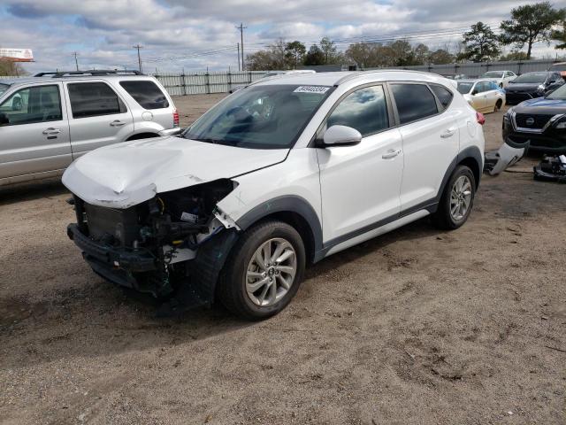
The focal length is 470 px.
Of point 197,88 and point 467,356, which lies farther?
point 197,88

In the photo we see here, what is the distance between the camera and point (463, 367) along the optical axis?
3.13 m

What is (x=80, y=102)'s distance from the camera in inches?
313

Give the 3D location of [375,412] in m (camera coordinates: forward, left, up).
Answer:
(2.76, -0.54, -1.16)

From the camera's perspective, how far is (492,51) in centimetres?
6738

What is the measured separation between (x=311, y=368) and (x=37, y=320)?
7.72 ft

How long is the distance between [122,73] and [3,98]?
221 cm

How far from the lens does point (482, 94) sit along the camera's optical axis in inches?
746

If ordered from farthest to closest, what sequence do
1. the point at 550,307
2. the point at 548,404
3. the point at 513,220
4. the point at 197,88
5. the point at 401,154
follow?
the point at 197,88 → the point at 513,220 → the point at 401,154 → the point at 550,307 → the point at 548,404

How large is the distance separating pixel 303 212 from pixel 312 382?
1.32m

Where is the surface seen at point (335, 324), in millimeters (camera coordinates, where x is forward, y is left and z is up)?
(3734, -414, -880)

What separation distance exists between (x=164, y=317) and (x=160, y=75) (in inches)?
1685

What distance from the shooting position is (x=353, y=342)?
347 cm

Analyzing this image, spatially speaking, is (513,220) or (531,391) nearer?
(531,391)

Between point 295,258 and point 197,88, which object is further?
point 197,88

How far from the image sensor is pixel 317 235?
3963 millimetres

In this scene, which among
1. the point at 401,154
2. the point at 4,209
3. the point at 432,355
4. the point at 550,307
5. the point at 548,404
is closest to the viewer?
the point at 548,404

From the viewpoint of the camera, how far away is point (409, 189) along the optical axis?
4.83 meters

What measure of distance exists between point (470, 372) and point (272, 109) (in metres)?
2.68

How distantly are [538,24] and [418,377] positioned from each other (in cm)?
7205

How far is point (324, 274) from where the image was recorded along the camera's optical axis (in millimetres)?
4664

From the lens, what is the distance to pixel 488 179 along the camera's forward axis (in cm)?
846

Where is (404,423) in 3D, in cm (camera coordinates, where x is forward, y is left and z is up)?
(266, -68, -118)
